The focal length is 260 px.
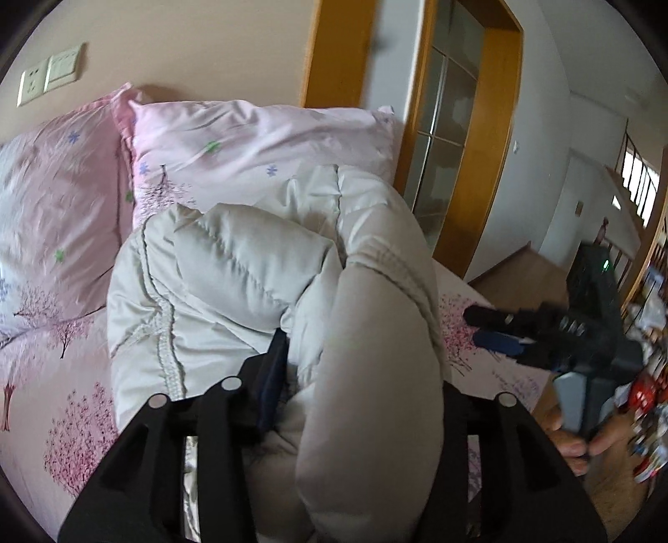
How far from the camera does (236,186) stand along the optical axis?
374mm

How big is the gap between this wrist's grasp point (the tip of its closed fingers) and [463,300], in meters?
0.44

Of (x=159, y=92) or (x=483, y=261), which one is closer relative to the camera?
(x=159, y=92)

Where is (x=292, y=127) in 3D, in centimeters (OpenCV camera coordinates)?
(-6.5, -23.3, 36.3)

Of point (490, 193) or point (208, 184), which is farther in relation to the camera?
point (490, 193)

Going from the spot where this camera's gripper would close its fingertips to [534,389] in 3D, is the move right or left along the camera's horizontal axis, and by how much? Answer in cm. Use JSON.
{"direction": "right", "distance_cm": 32.8}

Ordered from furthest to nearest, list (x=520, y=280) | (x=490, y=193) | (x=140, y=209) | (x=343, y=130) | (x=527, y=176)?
(x=520, y=280), (x=527, y=176), (x=490, y=193), (x=343, y=130), (x=140, y=209)

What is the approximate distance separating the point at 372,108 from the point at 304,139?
335 millimetres

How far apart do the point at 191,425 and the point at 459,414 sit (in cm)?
8.2

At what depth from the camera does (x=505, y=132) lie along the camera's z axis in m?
1.10

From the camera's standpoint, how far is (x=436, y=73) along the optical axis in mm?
955

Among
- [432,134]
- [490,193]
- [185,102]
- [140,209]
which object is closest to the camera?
[185,102]

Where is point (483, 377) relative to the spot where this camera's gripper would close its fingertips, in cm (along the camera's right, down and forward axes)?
(22.7, 12.4, 18.7)

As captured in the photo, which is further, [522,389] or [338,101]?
[338,101]

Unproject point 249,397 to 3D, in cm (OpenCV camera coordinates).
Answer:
(-2.6, 3.9, 7.1)

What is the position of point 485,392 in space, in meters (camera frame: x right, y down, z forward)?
(0.219, 0.173, 0.294)

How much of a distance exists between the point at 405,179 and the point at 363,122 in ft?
1.30

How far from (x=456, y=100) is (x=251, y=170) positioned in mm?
1427

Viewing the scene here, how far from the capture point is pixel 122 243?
348 millimetres

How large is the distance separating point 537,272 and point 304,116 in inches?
142.05

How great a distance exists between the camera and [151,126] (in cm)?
27.5

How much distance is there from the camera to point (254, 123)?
13.52 inches

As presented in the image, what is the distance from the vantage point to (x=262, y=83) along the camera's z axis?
0.41m

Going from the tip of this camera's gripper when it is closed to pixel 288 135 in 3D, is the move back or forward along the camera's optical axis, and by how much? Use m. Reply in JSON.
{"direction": "forward", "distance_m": 0.237}

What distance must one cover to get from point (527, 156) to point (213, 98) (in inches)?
83.61

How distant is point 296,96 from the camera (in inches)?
18.50

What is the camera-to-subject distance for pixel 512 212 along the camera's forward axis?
1.75 metres
